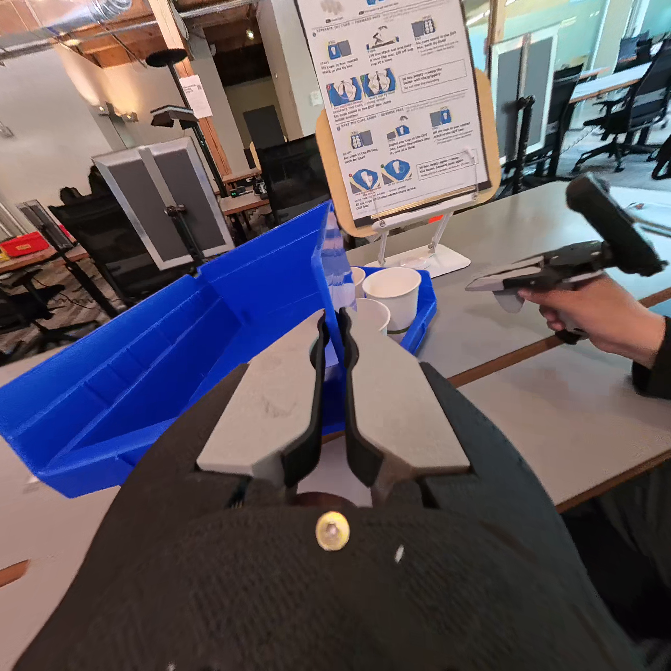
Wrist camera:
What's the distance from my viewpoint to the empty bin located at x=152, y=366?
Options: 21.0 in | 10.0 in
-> 10.0 in
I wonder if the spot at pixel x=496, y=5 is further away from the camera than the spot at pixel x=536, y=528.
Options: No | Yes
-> Yes
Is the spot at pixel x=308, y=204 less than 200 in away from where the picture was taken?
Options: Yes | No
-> Yes
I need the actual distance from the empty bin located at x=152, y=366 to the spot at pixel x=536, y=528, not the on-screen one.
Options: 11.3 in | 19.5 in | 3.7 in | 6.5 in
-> 11.3 in
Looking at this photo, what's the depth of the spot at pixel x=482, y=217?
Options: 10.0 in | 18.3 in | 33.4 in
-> 33.4 in
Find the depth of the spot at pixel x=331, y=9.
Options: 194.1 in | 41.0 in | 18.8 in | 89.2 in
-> 18.8 in
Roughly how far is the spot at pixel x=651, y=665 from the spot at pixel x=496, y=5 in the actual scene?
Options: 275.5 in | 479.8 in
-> 275.5 in
